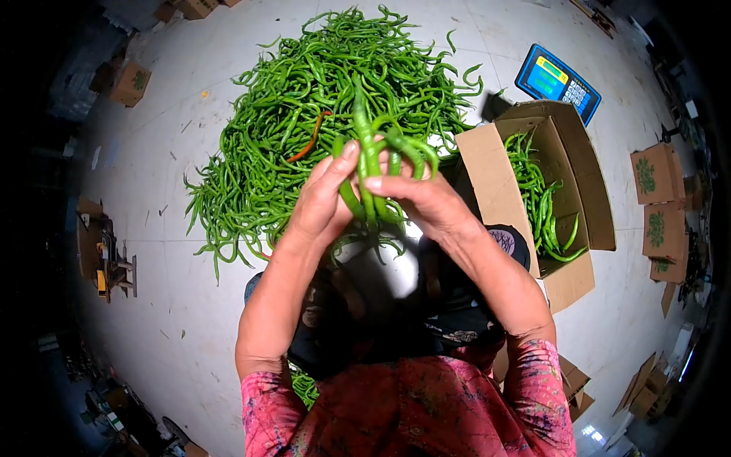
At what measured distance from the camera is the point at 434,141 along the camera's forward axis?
29.59 inches

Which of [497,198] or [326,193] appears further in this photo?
[497,198]

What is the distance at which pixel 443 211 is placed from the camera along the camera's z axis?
230 millimetres

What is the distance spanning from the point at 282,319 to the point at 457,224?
24.6 cm

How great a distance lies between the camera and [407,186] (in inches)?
8.90

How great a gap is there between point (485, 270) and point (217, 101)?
1.245m

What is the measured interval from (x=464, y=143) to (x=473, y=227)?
0.920 ft

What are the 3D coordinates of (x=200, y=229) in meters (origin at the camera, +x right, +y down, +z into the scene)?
(-0.710, -0.007, 0.777)

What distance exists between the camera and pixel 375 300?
2.349 feet

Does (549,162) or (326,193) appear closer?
(326,193)

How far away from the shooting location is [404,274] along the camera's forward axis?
2.445 ft

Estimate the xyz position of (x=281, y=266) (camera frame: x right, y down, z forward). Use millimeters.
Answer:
(-106, 42, 260)

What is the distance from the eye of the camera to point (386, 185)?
23.2 centimetres

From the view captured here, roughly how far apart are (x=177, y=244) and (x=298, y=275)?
3.129 ft

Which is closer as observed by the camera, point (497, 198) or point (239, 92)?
point (497, 198)

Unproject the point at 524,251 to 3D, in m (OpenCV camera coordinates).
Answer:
(0.230, 0.031, 0.300)

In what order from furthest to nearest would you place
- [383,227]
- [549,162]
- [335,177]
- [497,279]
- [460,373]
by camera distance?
[383,227] → [549,162] → [460,373] → [497,279] → [335,177]

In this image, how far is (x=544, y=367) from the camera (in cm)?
19.9

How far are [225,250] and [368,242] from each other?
547 mm

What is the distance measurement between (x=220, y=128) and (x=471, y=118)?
105.2 cm

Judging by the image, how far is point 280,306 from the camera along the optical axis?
270mm

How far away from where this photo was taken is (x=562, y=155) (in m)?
0.422

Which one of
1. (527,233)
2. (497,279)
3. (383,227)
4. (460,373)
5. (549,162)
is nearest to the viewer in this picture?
(497,279)
